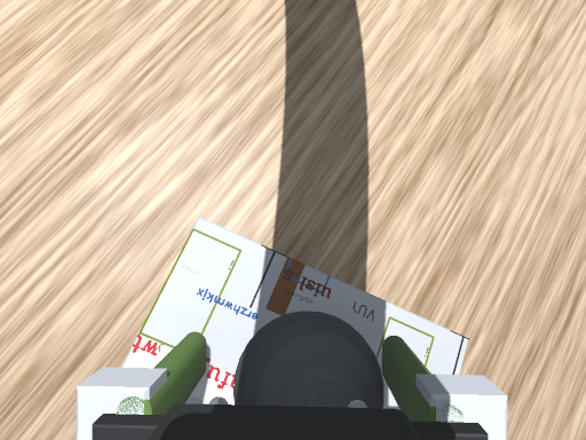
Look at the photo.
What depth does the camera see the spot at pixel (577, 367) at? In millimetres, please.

Estimated at 262 mm.

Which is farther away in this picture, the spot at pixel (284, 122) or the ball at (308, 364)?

That would be the spot at pixel (284, 122).

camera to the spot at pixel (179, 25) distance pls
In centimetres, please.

The spot at pixel (179, 25) sits about 26.6 cm away.

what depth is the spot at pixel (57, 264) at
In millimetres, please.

Maybe 218 mm.

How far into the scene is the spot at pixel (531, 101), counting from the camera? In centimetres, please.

It's 30.8 cm away.

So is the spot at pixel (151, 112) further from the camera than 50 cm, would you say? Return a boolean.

false

